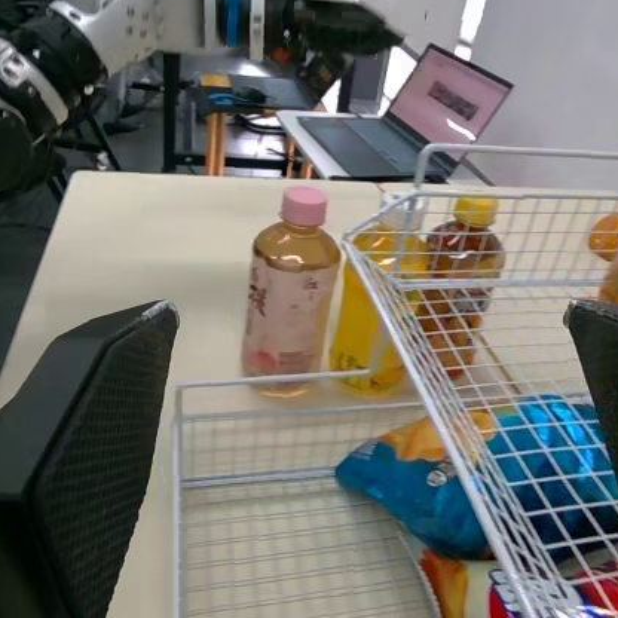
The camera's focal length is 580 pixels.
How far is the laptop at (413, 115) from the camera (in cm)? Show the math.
Physical size ≈ 37.9 cm
Edge pixels: (334, 160), (488, 73)
Size in pixels = √((488 - 334)² + (160 - 73)²) = 177 px
Distance = focal length × physical size / size in pixels = 580 × 37.9 / 177 = 124.2 cm
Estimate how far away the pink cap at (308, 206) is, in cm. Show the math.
Physical size ≈ 3.0 cm
Edge pixels: (282, 203), (326, 208)
Size in pixels = √((326 - 282)² + (208 - 203)²) = 44 px
Distance = focal length × physical size / size in pixels = 580 × 3.0 / 44 = 39.5 cm
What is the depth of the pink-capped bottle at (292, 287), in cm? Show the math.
Physical size ≈ 13.6 cm
Edge pixels: (282, 374), (304, 187)
Size in pixels = √((304 - 282)² + (374 - 187)²) = 188 px
Distance = focal length × physical size / size in pixels = 580 × 13.6 / 188 = 42.0 cm
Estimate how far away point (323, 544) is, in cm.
33.9
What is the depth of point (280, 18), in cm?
42.9
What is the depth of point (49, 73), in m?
0.389
